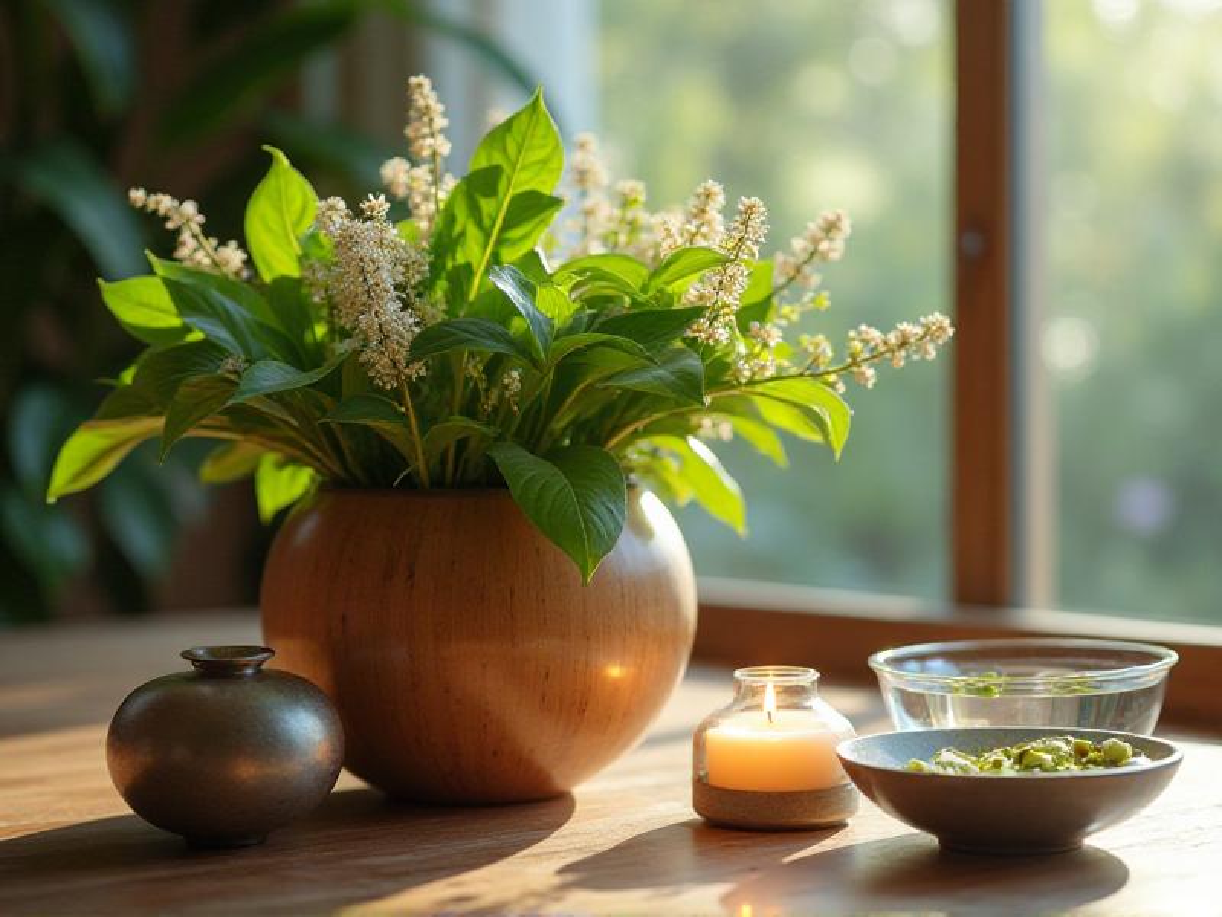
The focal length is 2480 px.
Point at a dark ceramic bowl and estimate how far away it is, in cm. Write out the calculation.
Pixel: (1004, 795)
Opposite edges: (848, 774), (1157, 795)
Span in pixels = sqrt((1157 - 848)**2 + (795 - 774)**2) = 310 px
True span ~ 13.1 cm
Depth = focal length * true span / span in pixels = 2480 * 13.1 / 310 = 104.8 cm
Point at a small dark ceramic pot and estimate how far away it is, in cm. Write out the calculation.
Pixel: (225, 748)
Opposite edges: (109, 760), (341, 735)
Span in pixels = sqrt((341 - 109)**2 + (760 - 735)**2) = 233 px
True span ~ 10.3 cm
Depth = focal length * true span / span in pixels = 2480 * 10.3 / 233 = 109.6 cm
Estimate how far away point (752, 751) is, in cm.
113.6
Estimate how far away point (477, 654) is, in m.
1.14
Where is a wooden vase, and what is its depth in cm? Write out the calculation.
Pixel: (478, 639)
Opposite edges: (261, 605), (683, 667)
Span in pixels = sqrt((683 - 261)**2 + (667 - 605)**2) = 427 px
True span ~ 19.9 cm
Depth = focal length * true span / span in pixels = 2480 * 19.9 / 427 = 115.6 cm
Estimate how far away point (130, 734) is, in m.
1.10
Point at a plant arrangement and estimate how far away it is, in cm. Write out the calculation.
Pixel: (483, 340)
Opposite edges: (135, 333), (947, 333)
Span in pixels = 947 - 135 = 812 px
True span ~ 38.5 cm
Depth = focal length * true span / span in pixels = 2480 * 38.5 / 812 = 117.6 cm
